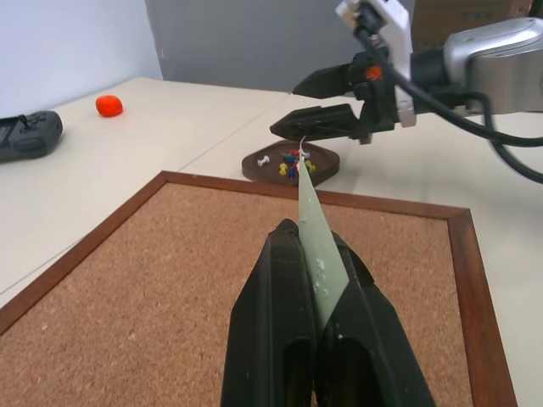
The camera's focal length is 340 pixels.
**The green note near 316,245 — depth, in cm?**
7.6cm.

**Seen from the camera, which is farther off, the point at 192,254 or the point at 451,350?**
The point at 192,254.

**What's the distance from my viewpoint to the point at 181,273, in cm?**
23.1cm.

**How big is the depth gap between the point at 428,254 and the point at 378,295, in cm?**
16.5cm.

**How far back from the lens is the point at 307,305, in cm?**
6.2cm.

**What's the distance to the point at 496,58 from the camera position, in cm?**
22.4cm.

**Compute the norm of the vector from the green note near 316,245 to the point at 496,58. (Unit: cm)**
23.3cm.

